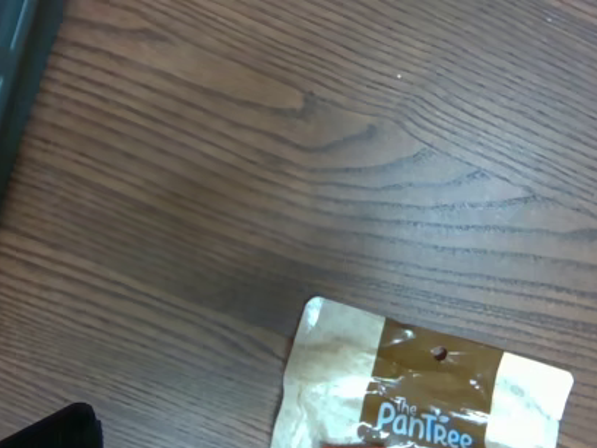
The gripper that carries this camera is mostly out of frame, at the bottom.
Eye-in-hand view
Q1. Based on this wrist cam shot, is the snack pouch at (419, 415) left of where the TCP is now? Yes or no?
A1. No.

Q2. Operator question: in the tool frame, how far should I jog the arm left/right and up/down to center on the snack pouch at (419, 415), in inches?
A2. The gripper should go 1.6 in right and 4.3 in down.

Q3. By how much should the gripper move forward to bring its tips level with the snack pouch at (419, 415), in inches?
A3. 4.6 in in the pointing direction.

